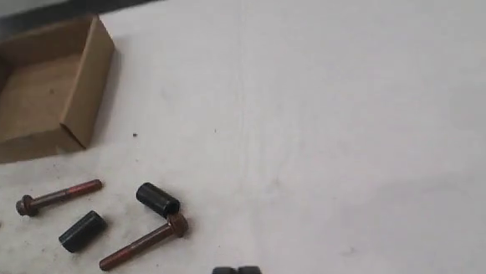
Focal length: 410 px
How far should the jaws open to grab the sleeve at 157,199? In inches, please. about 0.7 in
